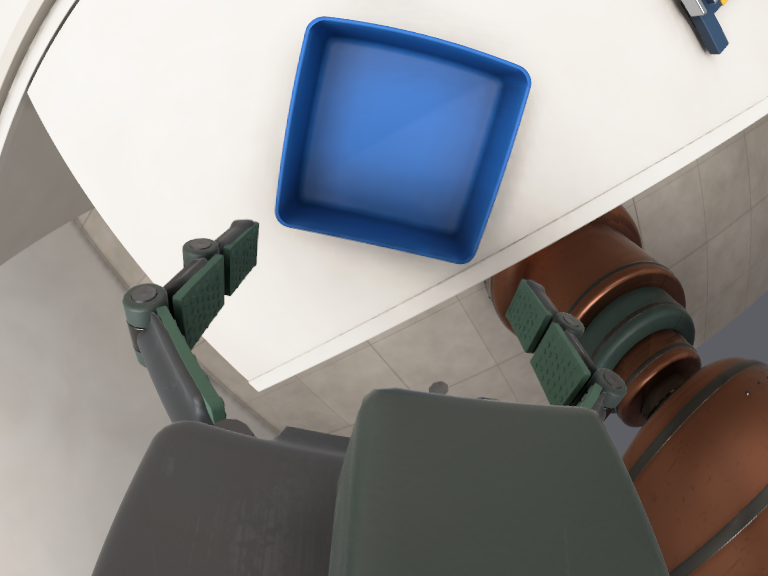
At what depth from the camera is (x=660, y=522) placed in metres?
0.26

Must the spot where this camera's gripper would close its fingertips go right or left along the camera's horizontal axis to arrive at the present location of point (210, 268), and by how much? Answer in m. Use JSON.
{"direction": "left", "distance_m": 0.067}

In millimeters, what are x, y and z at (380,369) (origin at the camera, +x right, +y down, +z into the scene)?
(-14, 316, 1301)

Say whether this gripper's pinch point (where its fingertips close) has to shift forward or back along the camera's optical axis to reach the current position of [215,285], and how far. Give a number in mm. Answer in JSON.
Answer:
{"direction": "back", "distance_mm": 52}

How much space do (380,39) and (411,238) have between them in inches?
5.28

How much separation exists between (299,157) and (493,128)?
0.13 m

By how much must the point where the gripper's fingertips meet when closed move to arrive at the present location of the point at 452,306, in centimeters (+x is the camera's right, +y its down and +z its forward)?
(23.0, 7.2, 97.5)

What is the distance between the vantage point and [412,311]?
29.3cm

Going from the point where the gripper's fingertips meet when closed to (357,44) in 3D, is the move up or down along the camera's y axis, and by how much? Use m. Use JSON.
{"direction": "up", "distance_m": 0.153}

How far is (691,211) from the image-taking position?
0.92 meters

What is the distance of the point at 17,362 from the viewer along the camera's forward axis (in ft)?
1.96

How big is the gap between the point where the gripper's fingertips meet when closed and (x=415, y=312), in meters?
0.13

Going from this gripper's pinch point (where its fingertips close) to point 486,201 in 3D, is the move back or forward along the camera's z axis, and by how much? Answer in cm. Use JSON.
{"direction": "forward", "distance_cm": 2.9}

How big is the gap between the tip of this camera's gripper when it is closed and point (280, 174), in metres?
0.09

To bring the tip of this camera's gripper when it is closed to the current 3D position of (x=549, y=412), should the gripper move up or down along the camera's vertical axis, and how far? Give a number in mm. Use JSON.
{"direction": "down", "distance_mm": 23}

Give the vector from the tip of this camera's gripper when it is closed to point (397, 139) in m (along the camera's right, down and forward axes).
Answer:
(0.006, -0.094, 0.049)

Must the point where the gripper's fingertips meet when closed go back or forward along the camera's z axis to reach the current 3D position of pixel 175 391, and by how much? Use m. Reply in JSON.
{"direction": "back", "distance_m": 0.100}

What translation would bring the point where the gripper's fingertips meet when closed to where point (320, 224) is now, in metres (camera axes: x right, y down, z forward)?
(-0.044, -0.032, 0.042)

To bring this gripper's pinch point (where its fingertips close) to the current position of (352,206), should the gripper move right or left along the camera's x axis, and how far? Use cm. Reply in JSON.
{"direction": "left", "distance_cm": 2.7}

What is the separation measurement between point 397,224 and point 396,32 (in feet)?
0.44
